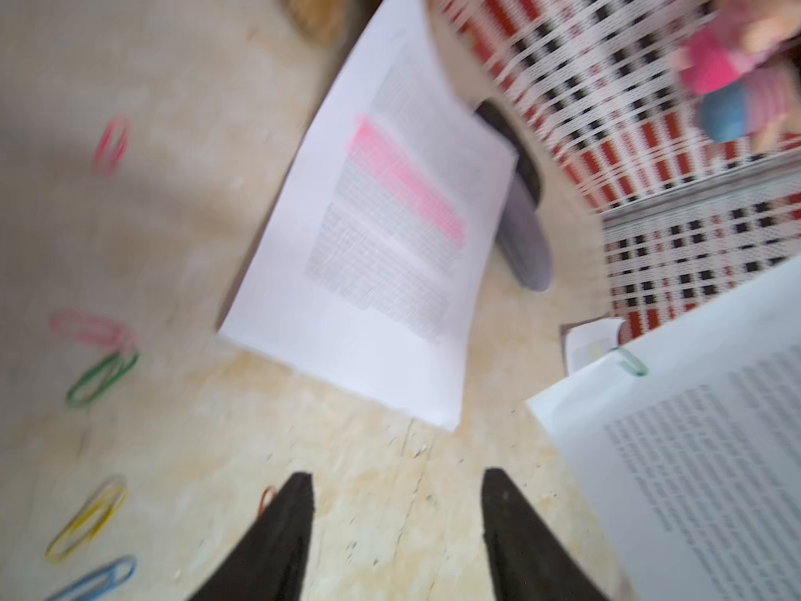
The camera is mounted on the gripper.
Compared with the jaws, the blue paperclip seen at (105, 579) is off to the left.
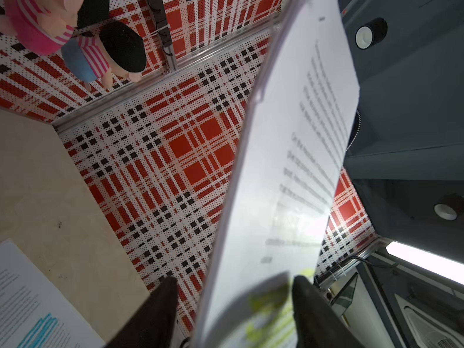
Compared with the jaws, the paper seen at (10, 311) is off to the left.
